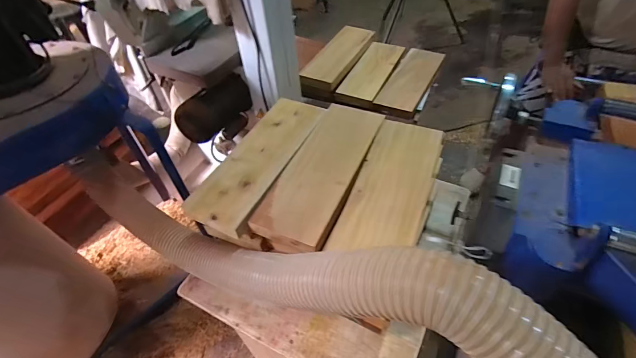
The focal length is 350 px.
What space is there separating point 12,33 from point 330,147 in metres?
0.883

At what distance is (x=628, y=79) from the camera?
4.339 ft

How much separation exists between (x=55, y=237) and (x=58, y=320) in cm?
36.9

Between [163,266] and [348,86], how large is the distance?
1208 mm

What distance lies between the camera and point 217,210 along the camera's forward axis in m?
0.914

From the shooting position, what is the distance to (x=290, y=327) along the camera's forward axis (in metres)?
0.944

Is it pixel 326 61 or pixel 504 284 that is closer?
pixel 504 284

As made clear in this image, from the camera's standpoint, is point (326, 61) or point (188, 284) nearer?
point (188, 284)

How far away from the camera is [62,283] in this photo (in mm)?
1260

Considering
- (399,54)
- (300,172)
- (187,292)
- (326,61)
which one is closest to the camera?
(300,172)

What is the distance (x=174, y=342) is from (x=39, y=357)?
464mm

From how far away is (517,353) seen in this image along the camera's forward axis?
42.0 cm

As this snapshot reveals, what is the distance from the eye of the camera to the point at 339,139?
3.368 feet

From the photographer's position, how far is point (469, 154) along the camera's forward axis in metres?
1.952

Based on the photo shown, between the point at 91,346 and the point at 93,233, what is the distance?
79.1cm

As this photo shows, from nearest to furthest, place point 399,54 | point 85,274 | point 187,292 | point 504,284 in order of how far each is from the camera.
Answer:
point 504,284
point 187,292
point 85,274
point 399,54

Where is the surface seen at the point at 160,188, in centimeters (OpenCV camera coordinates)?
(-83.4, 5.3, 185.5)

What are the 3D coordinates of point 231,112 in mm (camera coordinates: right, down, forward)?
(-369, -282, 1482)

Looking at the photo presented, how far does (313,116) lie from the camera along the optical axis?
1108 millimetres

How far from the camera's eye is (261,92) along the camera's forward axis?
1.374m

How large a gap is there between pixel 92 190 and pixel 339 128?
844 mm

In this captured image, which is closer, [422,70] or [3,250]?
[3,250]

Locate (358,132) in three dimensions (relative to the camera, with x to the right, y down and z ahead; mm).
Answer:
(121, -138, 1040)
